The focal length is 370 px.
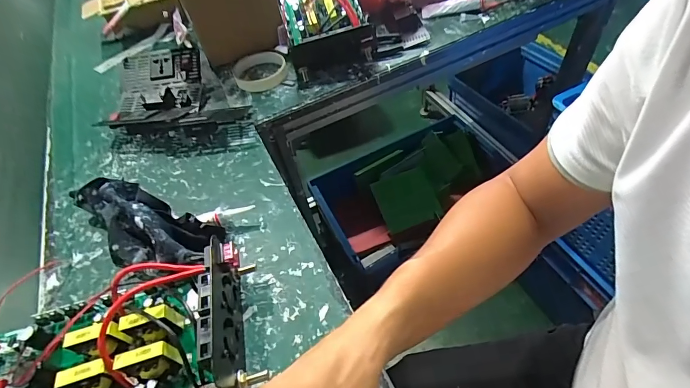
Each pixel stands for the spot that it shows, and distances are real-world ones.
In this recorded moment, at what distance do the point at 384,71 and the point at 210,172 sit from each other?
0.30 m

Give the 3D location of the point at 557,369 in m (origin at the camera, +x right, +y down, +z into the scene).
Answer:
(0.246, 0.204, 0.434)

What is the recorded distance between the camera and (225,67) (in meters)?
0.63

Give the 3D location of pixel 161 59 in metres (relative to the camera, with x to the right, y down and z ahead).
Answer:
(-0.304, -0.223, 0.618)

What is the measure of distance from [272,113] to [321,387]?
418mm

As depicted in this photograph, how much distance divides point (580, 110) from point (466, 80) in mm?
1152

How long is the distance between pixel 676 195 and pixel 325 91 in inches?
17.41

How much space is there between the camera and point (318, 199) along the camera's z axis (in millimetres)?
1109

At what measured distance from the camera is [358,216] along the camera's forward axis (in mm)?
1156

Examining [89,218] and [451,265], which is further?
[89,218]

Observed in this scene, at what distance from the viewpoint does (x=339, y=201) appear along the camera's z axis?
1.13 m

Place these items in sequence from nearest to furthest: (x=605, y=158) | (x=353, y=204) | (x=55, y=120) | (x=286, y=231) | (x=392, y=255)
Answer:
(x=605, y=158)
(x=286, y=231)
(x=55, y=120)
(x=392, y=255)
(x=353, y=204)

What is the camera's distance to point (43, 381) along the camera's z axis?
31.3 centimetres

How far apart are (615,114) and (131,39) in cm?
86.2

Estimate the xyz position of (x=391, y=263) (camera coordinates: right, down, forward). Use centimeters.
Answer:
(12.7, 19.2, 102.8)

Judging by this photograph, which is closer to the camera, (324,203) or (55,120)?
(55,120)

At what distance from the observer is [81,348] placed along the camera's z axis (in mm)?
324

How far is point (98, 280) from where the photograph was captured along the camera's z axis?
403mm

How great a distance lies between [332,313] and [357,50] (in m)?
0.39

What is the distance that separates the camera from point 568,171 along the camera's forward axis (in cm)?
29.5

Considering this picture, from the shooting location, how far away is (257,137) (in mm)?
517

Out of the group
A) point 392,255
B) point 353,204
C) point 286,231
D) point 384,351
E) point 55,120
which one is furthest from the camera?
point 353,204
